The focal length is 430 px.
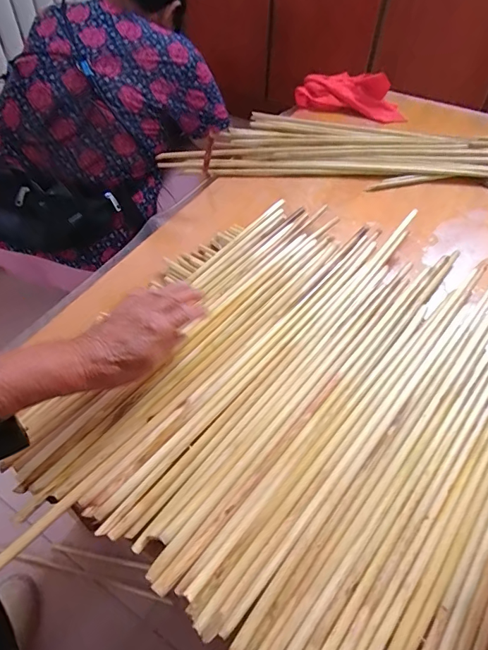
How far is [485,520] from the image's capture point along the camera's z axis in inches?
14.84

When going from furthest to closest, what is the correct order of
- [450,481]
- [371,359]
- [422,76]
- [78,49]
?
[422,76] > [78,49] > [371,359] > [450,481]

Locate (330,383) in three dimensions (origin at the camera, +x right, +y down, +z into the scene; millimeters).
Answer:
(93, 63, 468)

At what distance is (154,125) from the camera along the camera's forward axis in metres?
0.825

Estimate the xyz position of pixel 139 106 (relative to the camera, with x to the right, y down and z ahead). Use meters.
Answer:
(-0.190, -0.400, 0.793)

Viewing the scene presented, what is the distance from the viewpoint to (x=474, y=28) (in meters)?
1.244

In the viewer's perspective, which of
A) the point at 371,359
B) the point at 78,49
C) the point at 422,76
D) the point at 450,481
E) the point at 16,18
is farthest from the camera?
the point at 422,76

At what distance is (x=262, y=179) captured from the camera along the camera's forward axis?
756mm

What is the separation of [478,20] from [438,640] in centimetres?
151.5

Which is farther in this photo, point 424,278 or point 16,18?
point 16,18

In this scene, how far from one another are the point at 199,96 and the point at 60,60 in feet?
0.856

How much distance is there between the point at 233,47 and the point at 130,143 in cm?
81.3

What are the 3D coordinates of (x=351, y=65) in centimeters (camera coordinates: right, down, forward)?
(32.8, -79.0, 132.4)

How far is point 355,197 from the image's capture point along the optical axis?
73.4 centimetres

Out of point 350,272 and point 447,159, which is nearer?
point 350,272

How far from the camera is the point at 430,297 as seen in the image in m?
0.563

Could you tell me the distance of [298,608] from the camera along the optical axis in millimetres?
339

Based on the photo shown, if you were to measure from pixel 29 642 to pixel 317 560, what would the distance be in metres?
0.583

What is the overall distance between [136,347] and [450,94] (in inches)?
56.77

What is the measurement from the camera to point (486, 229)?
0.676m

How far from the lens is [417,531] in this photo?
372mm

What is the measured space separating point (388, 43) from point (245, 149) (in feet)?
2.730

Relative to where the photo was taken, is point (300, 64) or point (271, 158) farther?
point (300, 64)
